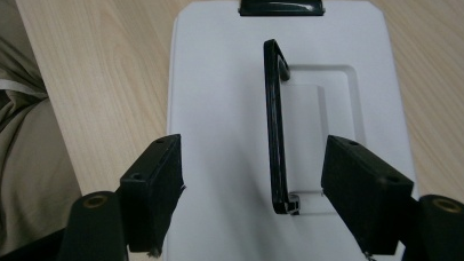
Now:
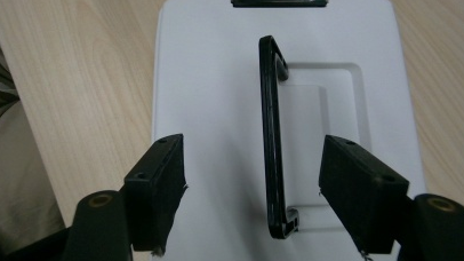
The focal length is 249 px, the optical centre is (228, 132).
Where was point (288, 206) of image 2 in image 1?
[290, 192]
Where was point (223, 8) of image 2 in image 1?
[231, 17]
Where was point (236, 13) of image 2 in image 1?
[242, 21]
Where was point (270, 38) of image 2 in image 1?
[273, 41]
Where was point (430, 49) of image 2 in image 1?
[420, 54]
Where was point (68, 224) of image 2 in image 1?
hidden
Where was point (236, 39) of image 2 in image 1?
[242, 44]
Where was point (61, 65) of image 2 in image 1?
[85, 68]
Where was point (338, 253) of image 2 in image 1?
[336, 235]
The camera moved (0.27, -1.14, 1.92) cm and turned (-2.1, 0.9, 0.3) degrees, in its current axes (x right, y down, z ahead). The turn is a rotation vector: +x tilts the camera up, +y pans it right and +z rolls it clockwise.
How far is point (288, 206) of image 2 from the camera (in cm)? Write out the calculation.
Match in image 1: (290, 192)
Lens distortion: small
Without the rotation = (290, 192) rotated by (2.1, -0.9, -0.3) degrees = (286, 182)
Parallax in y = 182 - 206 = -24 px
Pixels from centre = 182 - 132 = 50 px
Depth = (focal length * move down - pixels from centre * move ahead) / parallax = (249 * (-1.14) - 50 * 1.92) / (-24) = (-283.86 - 96) / (-24) = -379.86 / (-24) = 15.8 cm
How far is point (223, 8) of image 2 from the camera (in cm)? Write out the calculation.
Match in image 1: (231, 17)
Lens distortion: small
Without the rotation = (231, 17) rotated by (2.1, -0.9, -0.3) degrees = (226, 6)
Parallax in x = 226 - 223 = 3 px, too small to triangulate
Depth: about 18.6 cm
